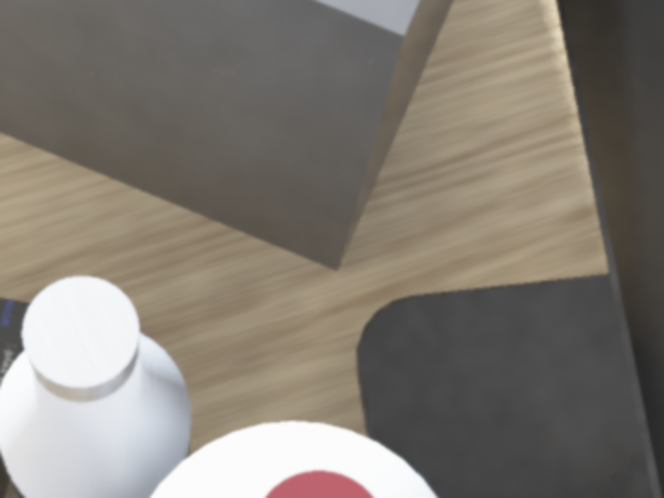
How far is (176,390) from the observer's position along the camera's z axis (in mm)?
570

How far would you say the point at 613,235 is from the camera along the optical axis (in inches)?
25.12

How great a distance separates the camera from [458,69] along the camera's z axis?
2.553 ft

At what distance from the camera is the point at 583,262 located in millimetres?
755

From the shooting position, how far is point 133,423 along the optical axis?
0.540 m

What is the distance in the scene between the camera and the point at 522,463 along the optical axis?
0.715 meters

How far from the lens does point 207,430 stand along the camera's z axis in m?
0.719
